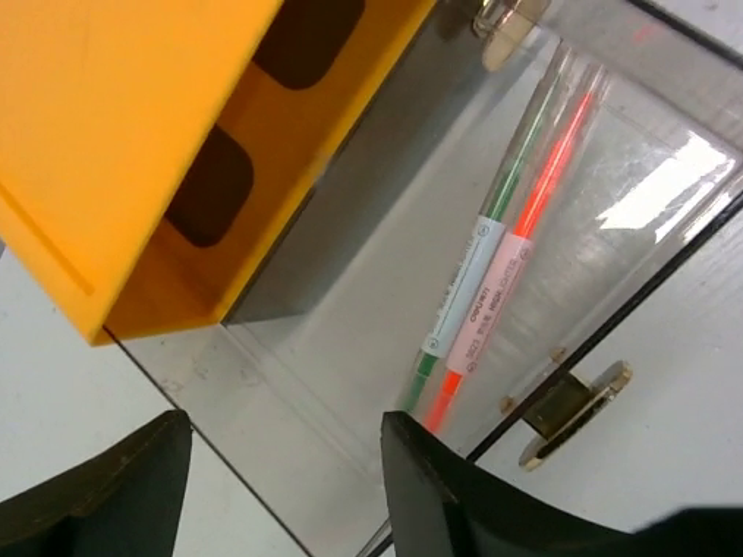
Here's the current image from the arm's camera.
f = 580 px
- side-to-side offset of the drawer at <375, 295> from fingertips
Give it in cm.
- 4.3 cm to the right
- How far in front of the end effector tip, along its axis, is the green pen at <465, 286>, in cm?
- 5.5 cm
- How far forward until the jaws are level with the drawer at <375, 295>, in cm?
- 13.5 cm
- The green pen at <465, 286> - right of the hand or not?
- Yes
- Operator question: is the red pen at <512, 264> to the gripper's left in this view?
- No
